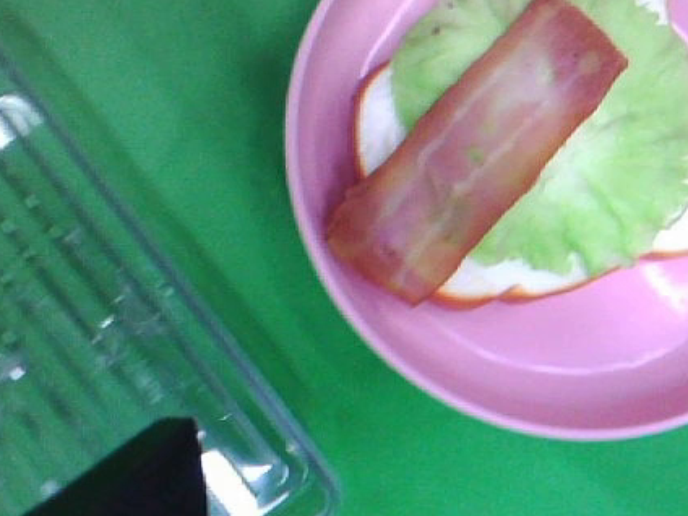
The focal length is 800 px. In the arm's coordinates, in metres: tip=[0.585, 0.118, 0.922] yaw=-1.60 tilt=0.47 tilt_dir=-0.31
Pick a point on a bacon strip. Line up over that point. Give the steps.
Bacon strip: pixel (409, 221)
Where the gripper would land: (377, 384)
Error right in the image ≈ 0.008 m
Error up in the image ≈ 0.057 m
Image right, in the arm's axes = (cos(yaw), sin(yaw)) = (cos(-1.60), sin(-1.60)) = (-0.029, -1.000)
Image up, in the arm's axes = (-sin(yaw), cos(yaw)) = (1.000, -0.029)
Move = error right × image right + error up × image up = 0.008 × (-0.029, -1.000) + 0.057 × (1.000, -0.029) = (0.057, -0.010) m
Target = tip + move = (0.585, 0.118) + (0.057, -0.010) = (0.642, 0.108) m
Length of the move = √(0.057² + (-0.010)²) = 0.058 m
Lined up before the move (within 0.02 m)? 0.058 ≥ 0.02, so no
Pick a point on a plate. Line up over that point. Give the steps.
Plate: pixel (640, 352)
Where the gripper would land: (377, 384)
Error right in the image ≈ 0.100 m
Error up in the image ≈ 0.013 m
Image right, in the arm's axes = (cos(yaw), sin(yaw)) = (cos(-1.60), sin(-1.60)) = (-0.029, -1.000)
Image up, in the arm's axes = (-sin(yaw), cos(yaw)) = (1.000, -0.029)
Move = error right × image right + error up × image up = 0.100 × (-0.029, -1.000) + 0.013 × (1.000, -0.029) = (0.010, -0.100) m
Target = tip + move = (0.585, 0.118) + (0.010, -0.100) = (0.595, 0.018) m
Length of the move = √(0.010² + (-0.100)²) = 0.100 m
Lined up before the move (within 0.02 m)? 0.100 ≥ 0.02, so no
